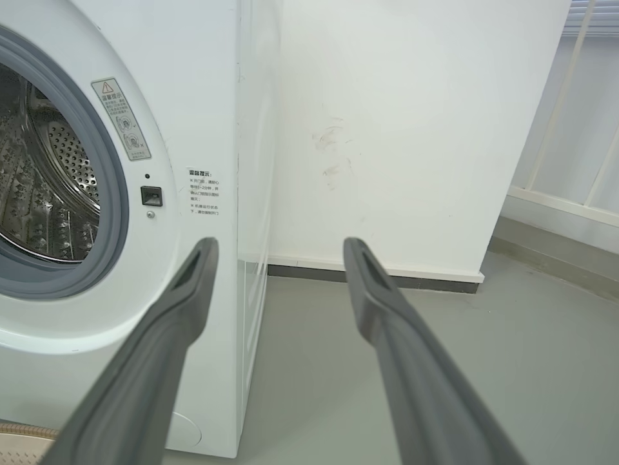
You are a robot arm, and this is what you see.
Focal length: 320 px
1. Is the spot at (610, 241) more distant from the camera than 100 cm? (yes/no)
Yes.
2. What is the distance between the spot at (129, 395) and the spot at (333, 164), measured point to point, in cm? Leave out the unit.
92
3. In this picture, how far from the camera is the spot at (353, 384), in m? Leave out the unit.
0.73
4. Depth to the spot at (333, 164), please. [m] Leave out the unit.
0.94
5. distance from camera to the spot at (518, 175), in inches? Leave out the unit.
58
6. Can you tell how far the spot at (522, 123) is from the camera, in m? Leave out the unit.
0.90
